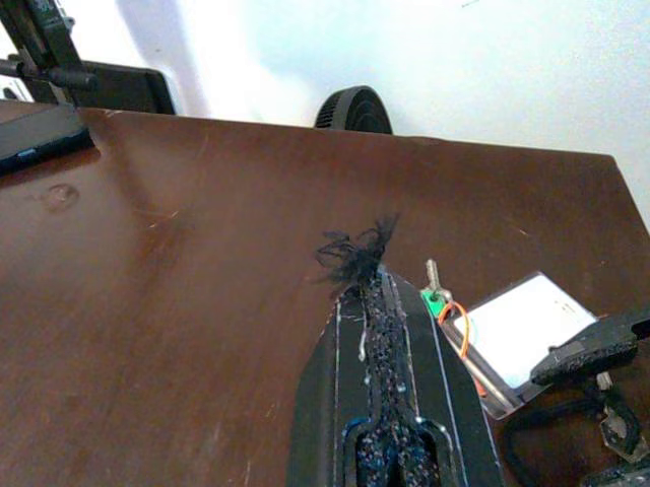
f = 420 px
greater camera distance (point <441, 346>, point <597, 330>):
Point <597, 330>.
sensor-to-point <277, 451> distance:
20 centimeters.
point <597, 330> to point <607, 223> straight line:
14 centimeters.
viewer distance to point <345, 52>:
81 centimeters.
